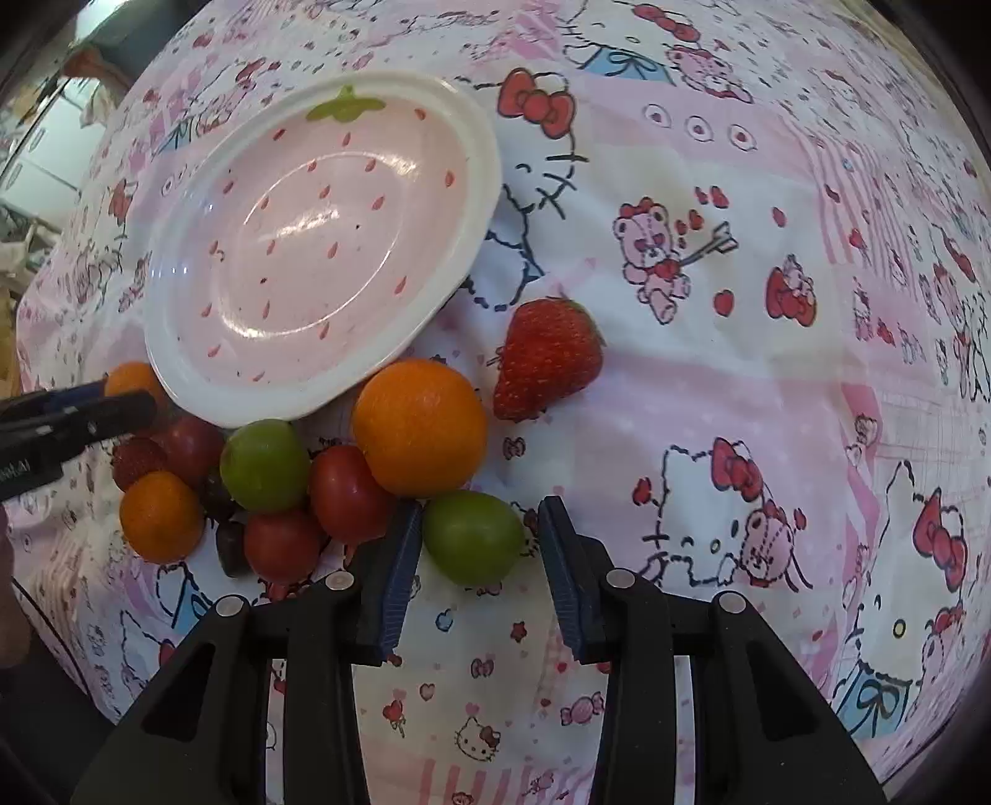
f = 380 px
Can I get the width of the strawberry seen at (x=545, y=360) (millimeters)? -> 31 mm
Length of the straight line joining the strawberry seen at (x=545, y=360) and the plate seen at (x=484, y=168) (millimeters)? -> 86 mm
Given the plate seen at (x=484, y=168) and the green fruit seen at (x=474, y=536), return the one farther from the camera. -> the plate
